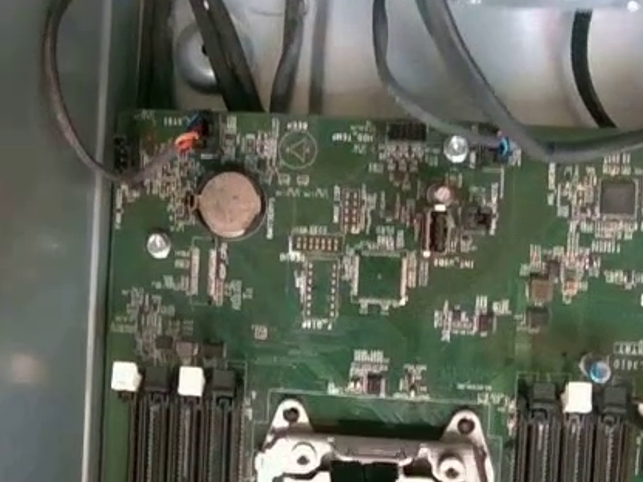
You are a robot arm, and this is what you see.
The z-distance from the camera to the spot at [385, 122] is 19.7 cm.
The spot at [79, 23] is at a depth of 17.8 cm.
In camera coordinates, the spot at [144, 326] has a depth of 20.1 cm.
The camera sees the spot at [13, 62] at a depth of 14.8 cm.
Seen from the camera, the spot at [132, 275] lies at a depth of 20.2 cm.
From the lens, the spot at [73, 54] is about 17.6 cm away.
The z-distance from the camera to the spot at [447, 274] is 19.5 cm.
